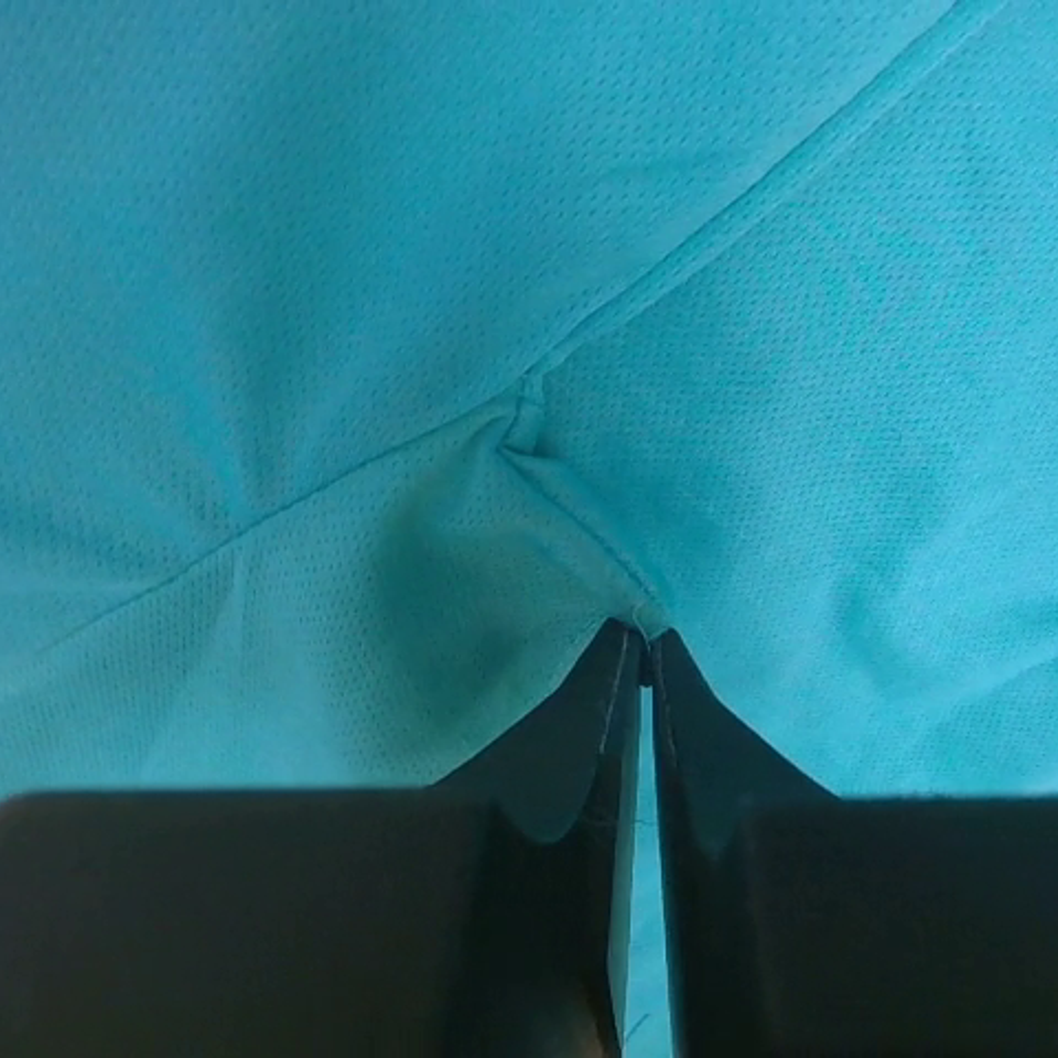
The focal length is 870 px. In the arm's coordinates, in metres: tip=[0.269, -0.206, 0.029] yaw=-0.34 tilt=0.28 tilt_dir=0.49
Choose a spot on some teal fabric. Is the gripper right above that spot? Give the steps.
Teal fabric: at (902, 351)
Going straight down, the gripper lands at: (631, 607)
Error right in the image ~ 0.044 m
Error up in the image ~ 0.045 m
Image right, in the arm's axes = (cos(yaw), sin(yaw)) = (cos(-0.34), sin(-0.34)) = (0.943, -0.333)
Image up, in the arm's axes = (-sin(yaw), cos(yaw)) = (0.333, 0.943)
Move = error right * image right + error up * image up = 0.044 * (0.943, -0.333) + 0.045 * (0.333, 0.943) = (0.056, 0.028) m
Goal = tip + move = (0.269, -0.206) + (0.056, 0.028) = (0.325, -0.178) m
Length of the move = sqrt(0.056**2 + 0.028**2) = 0.063 m
Lined up (within 0.02 m)? 0.063 >= 0.02, so no
